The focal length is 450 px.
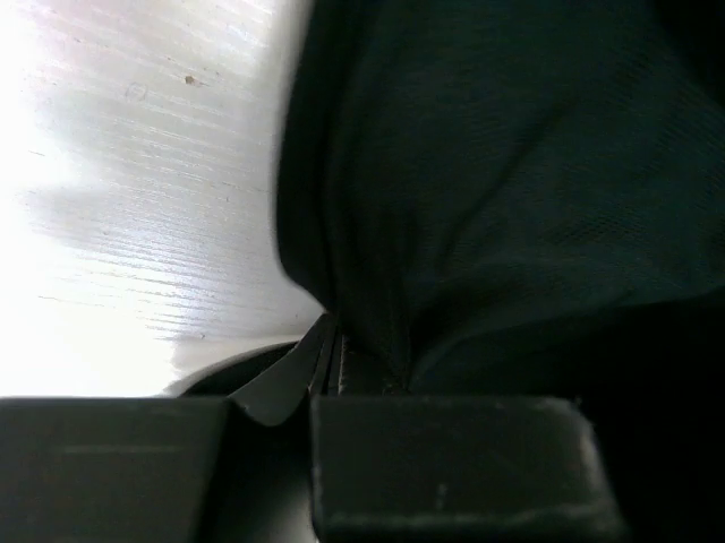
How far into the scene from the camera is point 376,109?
8.9cm

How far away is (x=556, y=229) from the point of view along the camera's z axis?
0.389ft

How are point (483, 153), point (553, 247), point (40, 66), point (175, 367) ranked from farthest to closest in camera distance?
point (175, 367)
point (553, 247)
point (483, 153)
point (40, 66)

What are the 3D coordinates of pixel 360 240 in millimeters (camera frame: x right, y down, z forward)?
(2, -9, 116)

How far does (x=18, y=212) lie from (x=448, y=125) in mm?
93

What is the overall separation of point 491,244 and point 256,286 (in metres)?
0.066

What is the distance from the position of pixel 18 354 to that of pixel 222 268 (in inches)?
2.86

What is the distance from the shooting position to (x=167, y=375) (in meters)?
0.156

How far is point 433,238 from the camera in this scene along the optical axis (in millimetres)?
116

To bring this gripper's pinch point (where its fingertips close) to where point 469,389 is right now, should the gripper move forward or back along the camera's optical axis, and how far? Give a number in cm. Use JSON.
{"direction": "forward", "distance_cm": 2.3}

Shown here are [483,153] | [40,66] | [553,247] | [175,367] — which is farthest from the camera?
[175,367]

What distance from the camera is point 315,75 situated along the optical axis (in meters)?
0.082

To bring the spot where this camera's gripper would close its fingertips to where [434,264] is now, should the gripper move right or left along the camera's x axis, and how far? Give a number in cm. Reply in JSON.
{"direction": "right", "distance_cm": 2.8}

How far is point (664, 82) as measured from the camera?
3.58 inches

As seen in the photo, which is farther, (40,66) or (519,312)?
(519,312)

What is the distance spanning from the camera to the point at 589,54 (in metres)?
0.084

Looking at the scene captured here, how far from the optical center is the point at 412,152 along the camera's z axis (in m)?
0.097

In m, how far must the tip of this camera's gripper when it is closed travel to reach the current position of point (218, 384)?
0.053

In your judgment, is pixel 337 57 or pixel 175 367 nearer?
pixel 337 57

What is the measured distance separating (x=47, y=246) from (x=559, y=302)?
0.466 ft

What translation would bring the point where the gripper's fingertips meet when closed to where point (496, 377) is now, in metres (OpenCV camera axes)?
(0.060, 0.022, 0.020)

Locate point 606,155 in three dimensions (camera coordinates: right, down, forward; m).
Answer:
(0.059, -0.028, 0.104)

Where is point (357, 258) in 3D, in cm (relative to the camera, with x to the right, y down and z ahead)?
(0.1, -0.5, 12.1)

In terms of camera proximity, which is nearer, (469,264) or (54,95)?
(54,95)

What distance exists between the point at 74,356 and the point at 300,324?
0.071 metres

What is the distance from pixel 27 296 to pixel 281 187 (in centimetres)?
7.4

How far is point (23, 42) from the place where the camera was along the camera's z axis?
69 mm
